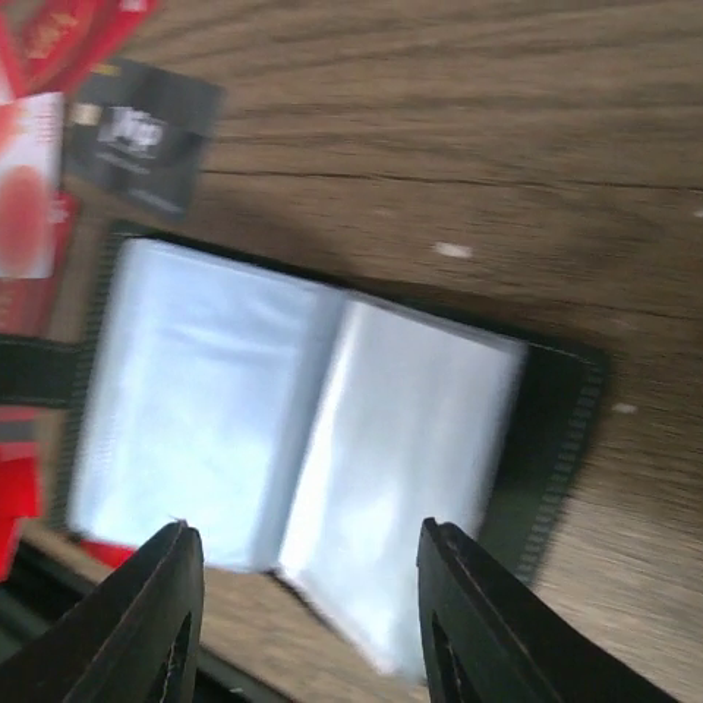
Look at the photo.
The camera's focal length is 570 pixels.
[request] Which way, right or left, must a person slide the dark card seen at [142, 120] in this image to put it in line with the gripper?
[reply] right
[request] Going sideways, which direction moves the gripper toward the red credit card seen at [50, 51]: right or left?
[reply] left
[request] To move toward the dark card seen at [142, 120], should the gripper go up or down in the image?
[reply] up
